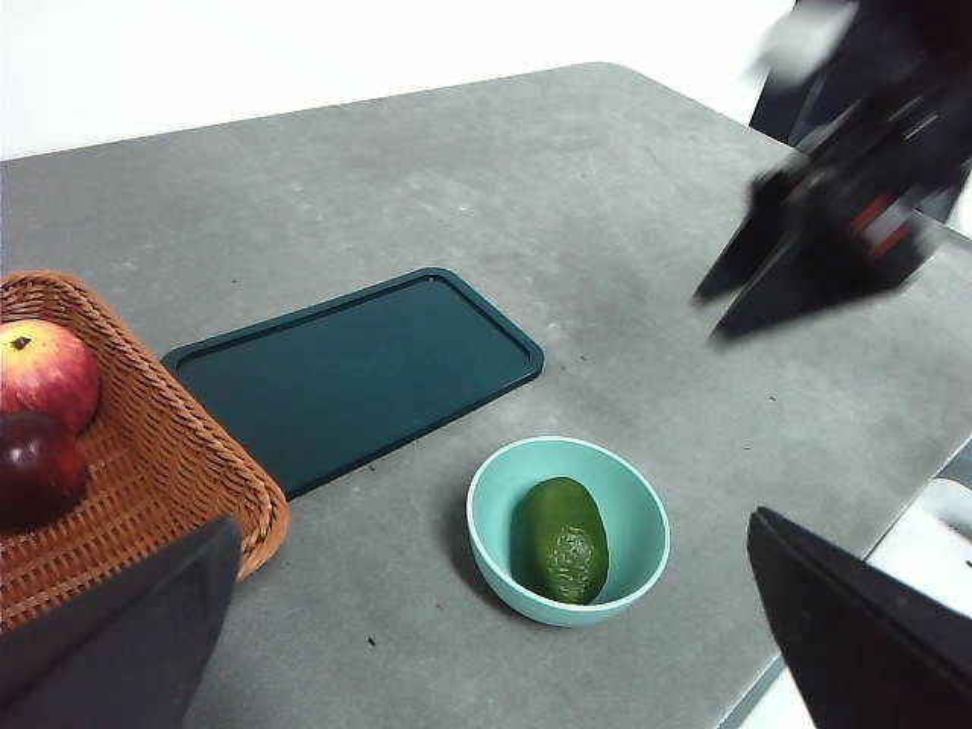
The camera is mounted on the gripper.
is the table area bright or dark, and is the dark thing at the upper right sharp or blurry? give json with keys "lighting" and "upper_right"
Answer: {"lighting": "bright", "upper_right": "blurry"}
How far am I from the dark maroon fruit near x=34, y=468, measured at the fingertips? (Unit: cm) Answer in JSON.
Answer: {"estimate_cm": 34.9}
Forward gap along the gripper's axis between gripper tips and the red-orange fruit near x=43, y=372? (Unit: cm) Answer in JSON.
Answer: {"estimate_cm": 26.9}
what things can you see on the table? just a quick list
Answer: wicker basket, two fruits, dark tray, bowl, green item
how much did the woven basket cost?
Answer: can't tell the basket's price from a photo.
